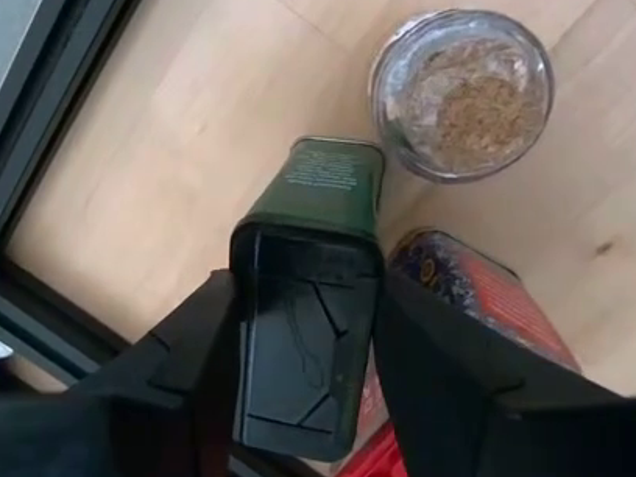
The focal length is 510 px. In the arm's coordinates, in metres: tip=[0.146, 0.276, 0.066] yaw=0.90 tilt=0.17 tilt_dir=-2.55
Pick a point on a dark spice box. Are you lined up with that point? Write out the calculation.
Dark spice box: at (301, 290)
Going straight down, the gripper lands at: (308, 297)
Offset right in the picture ≈ -0.002 m
Offset up in the picture ≈ 0.005 m
Picture right, in the arm's axes = (cos(yaw), sin(yaw)) = (cos(0.90), sin(0.90)) = (0.622, 0.783)
Picture up, in the arm's axes = (-sin(yaw), cos(yaw)) = (-0.783, 0.622)
Move = offset right * picture right + offset up * picture up = -0.002 * (0.622, 0.783) + 0.005 * (-0.783, 0.622) = (-0.005, 0.002) m
New position = tip + move = (0.146, 0.276) + (-0.005, 0.002) = (0.141, 0.278) m
Length of the move = sqrt((-0.005)^2 + 0.002^2) = 0.005 m
Lined up (within 0.02 m)? 0.005 < 0.02, so yes
